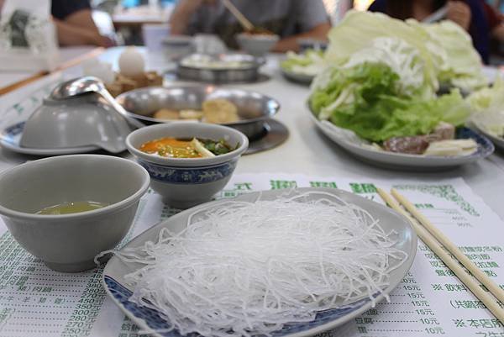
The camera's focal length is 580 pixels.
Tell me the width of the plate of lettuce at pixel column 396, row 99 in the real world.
Best guess: 9.9 inches.
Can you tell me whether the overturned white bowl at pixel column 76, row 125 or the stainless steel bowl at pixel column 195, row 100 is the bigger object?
Looks like the stainless steel bowl.
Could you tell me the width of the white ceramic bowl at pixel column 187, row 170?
Around 3.9 inches across.
